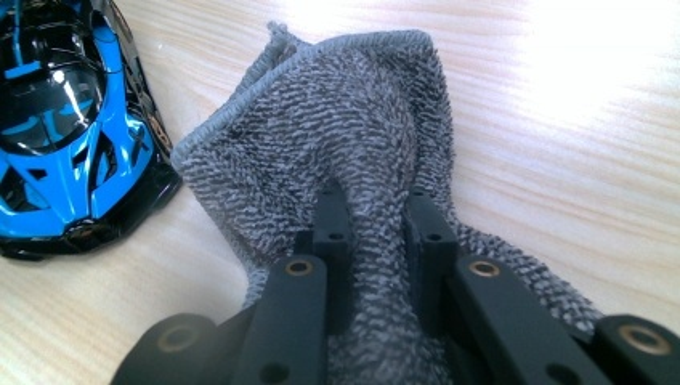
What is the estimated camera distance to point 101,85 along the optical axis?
0.133 m

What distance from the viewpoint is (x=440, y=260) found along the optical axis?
0.071 meters

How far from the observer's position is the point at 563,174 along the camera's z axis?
0.432 ft

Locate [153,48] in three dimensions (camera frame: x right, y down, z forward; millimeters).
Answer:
(-97, -75, 181)

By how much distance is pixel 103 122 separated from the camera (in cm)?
12.8

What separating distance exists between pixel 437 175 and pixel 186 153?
0.070 m

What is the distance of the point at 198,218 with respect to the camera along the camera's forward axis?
0.430 ft

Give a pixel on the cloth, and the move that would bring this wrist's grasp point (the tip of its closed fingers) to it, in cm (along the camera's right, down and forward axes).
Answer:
[353,151], offset (-0.5, -1.7, -2.1)

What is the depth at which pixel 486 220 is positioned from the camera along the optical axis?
0.408 ft

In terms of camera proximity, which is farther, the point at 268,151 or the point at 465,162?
the point at 465,162

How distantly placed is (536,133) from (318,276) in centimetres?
12.0

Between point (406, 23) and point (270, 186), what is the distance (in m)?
0.129

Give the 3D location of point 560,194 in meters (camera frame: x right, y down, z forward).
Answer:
(0.081, 0.001, 0.128)

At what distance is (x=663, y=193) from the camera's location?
0.126 m

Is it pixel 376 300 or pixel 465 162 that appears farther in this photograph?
pixel 465 162

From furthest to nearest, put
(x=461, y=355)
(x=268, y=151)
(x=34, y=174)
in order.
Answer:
1. (x=34, y=174)
2. (x=268, y=151)
3. (x=461, y=355)

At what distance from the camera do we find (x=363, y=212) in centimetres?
8.6

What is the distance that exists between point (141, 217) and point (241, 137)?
0.204ft
